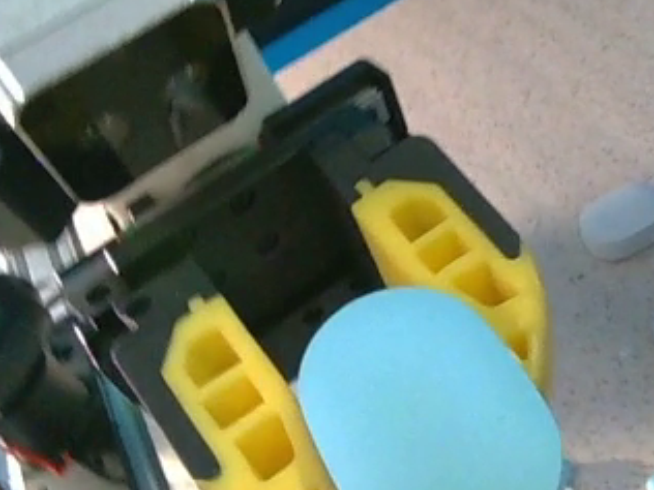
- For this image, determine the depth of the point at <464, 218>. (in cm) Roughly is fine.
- Approximately 18 cm
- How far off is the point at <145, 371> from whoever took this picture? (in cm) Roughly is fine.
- Approximately 18 cm
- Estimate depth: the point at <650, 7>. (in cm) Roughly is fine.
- Approximately 66 cm
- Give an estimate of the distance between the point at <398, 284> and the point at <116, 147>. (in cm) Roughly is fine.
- Approximately 7 cm
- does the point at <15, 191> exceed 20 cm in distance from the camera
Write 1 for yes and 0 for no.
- 1
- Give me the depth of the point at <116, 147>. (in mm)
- Approximately 164 mm
